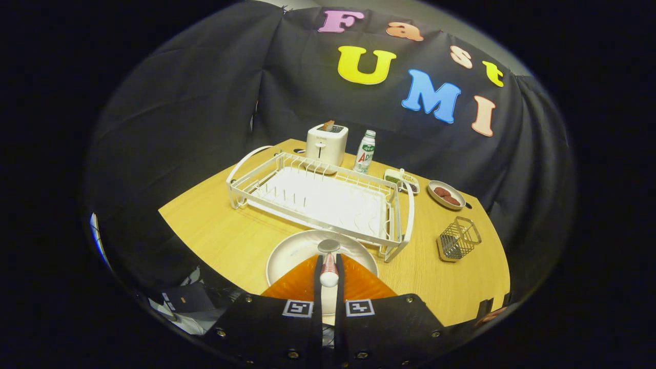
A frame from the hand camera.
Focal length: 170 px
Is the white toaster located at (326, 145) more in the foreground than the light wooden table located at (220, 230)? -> Nope
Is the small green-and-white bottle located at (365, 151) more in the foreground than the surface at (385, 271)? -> Nope
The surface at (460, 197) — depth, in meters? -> 0.606 m
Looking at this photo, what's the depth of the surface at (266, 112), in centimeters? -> 89.5 cm
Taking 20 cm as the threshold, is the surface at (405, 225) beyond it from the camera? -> Yep
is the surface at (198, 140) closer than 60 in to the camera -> Yep
